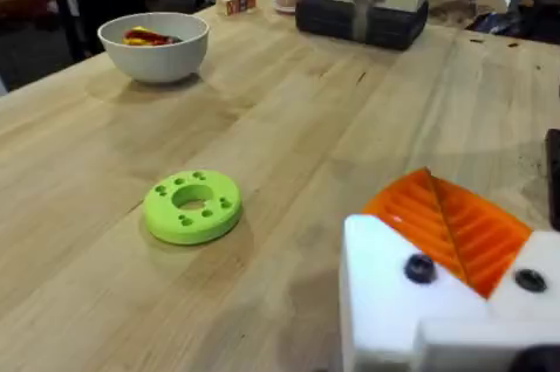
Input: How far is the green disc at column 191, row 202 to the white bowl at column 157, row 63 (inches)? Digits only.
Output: 10.0
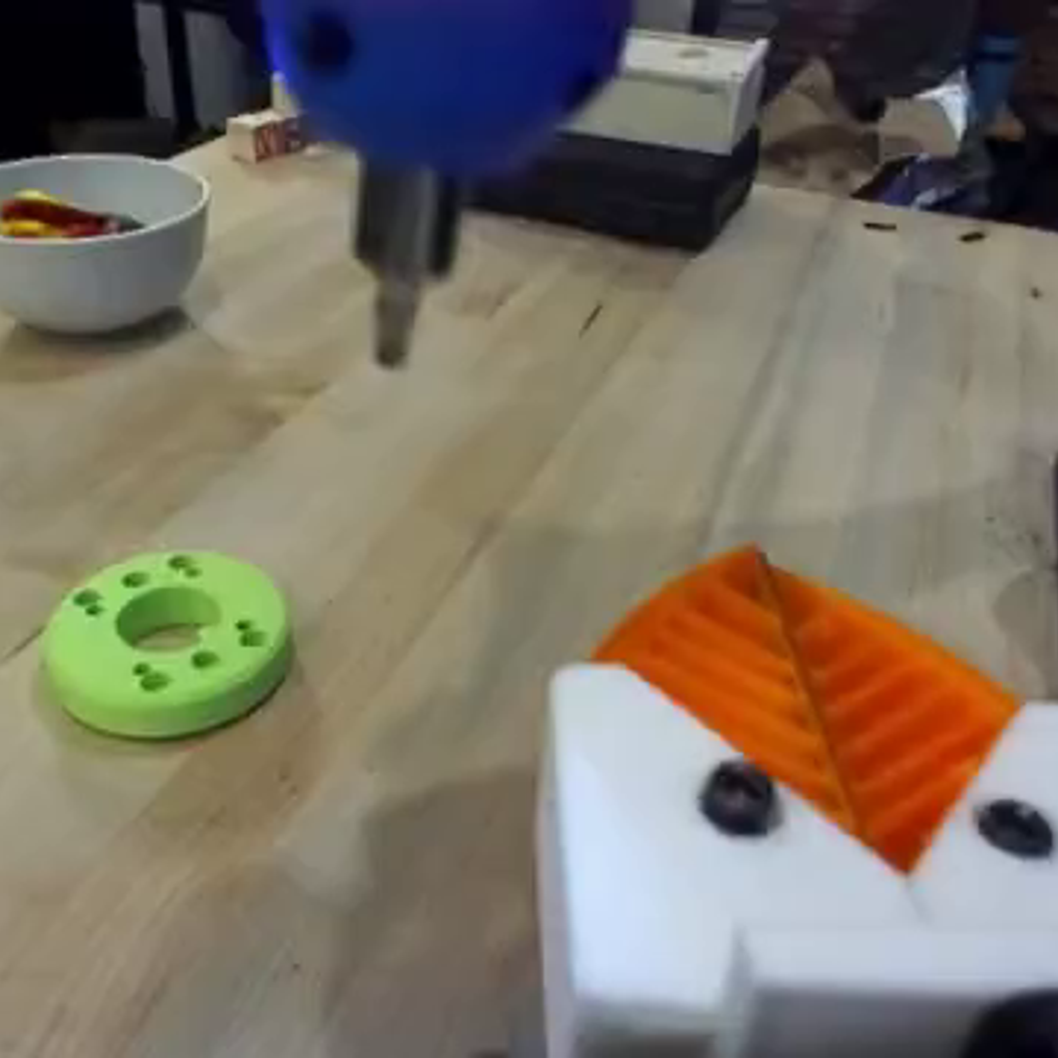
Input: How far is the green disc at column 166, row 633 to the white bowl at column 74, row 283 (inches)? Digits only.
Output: 10.0
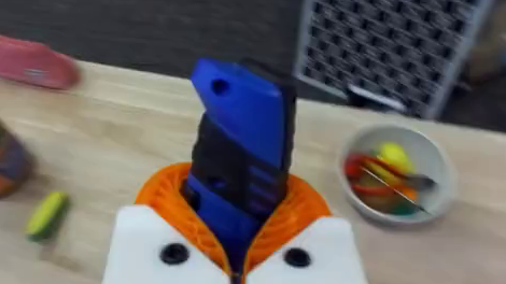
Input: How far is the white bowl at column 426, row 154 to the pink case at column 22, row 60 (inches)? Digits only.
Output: 29.8
